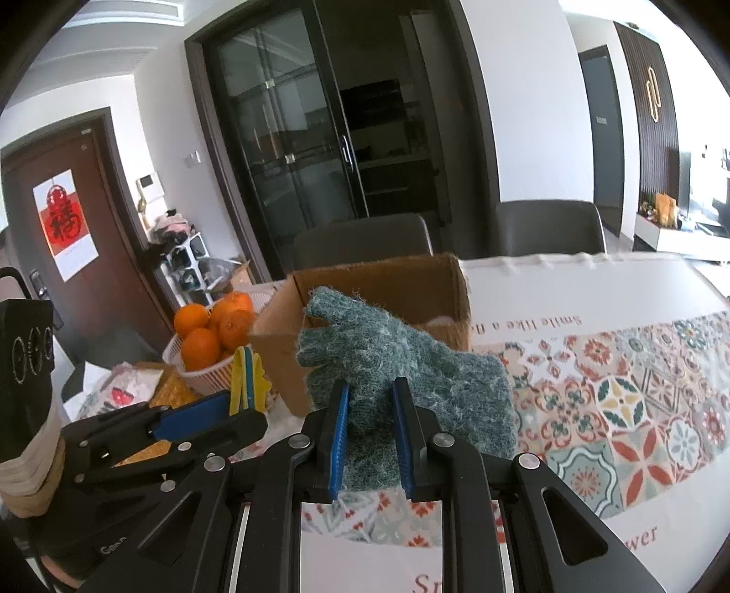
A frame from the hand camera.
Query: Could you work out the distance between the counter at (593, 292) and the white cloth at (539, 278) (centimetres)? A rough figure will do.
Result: About 13 cm.
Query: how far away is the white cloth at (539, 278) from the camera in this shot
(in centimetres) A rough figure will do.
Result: About 52 cm.
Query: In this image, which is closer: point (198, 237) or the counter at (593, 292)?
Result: The counter at (593, 292).
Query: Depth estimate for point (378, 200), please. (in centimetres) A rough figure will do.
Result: About 317 cm.
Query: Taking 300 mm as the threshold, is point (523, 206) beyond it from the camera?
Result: Yes.
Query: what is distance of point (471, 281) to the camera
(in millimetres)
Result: About 560 mm.
